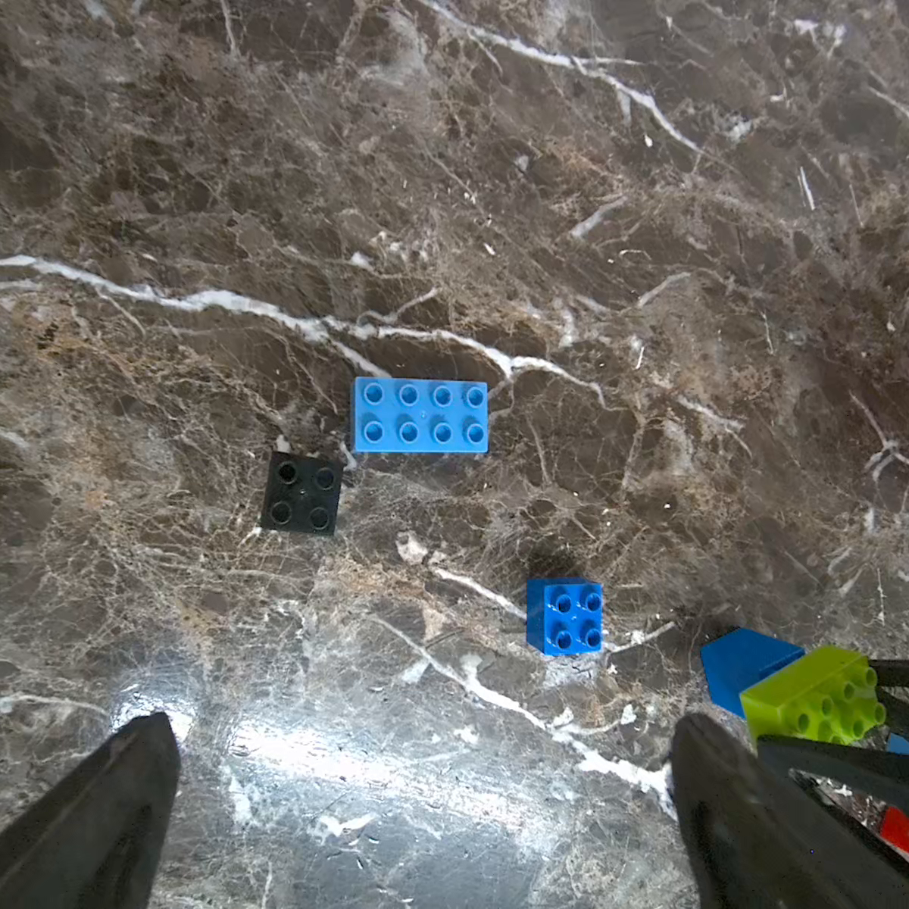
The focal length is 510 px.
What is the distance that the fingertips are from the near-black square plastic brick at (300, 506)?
about 138mm

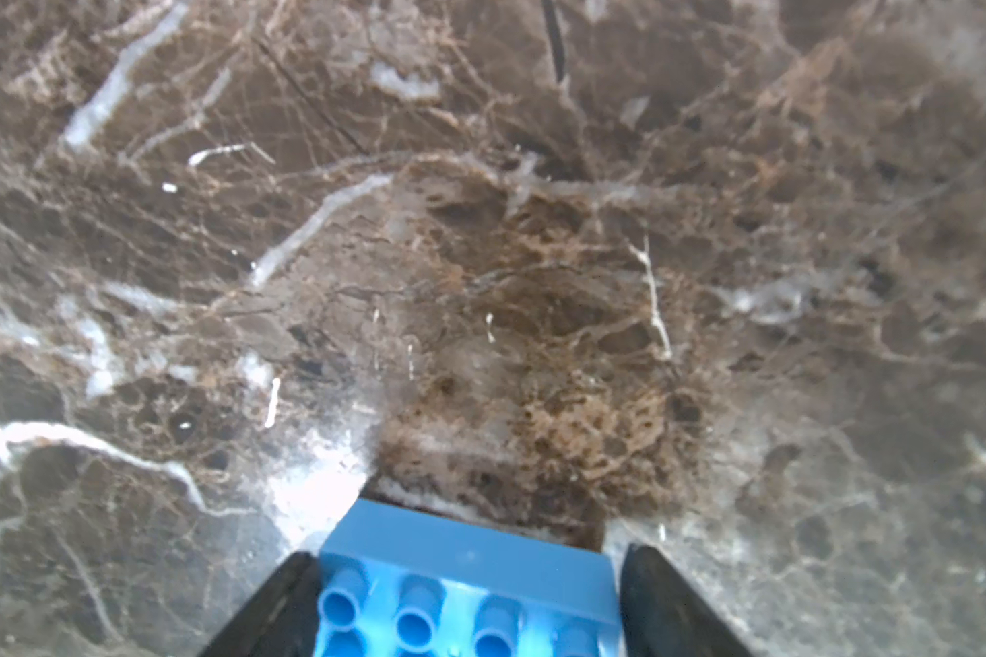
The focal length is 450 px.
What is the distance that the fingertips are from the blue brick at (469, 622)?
about 8mm

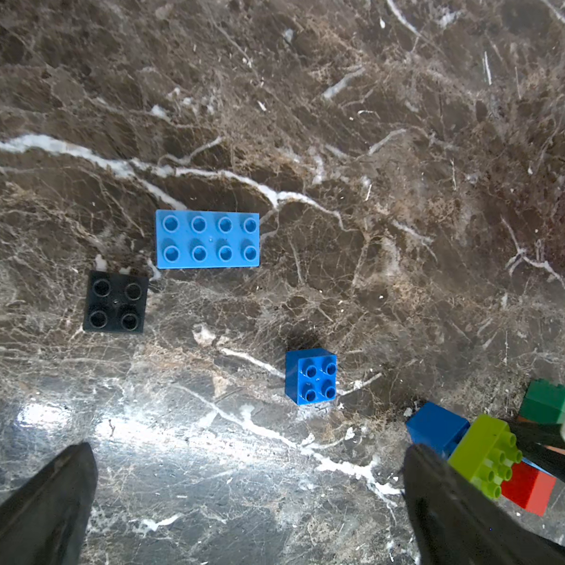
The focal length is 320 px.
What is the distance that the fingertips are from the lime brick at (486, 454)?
about 228mm

